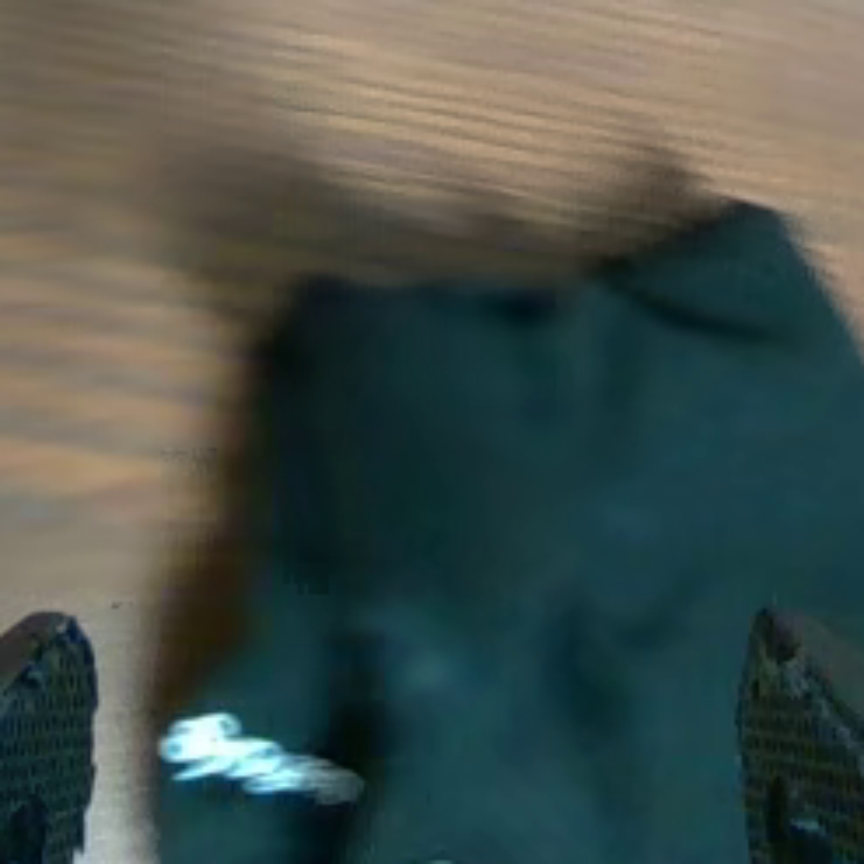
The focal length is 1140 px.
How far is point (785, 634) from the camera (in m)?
0.09
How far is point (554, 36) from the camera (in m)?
0.36
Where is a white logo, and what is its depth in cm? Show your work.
Location: (211, 743)
Opposite edges: (162, 739), (355, 775)
Span in the image = sqrt((355 - 162)^2 + (775 - 739)^2) = 196 px
True span: about 4.5 cm
Depth = focal length * true span / span in the image = 1140 * 4.5 / 196 = 26.2 cm
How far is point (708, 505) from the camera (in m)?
0.29
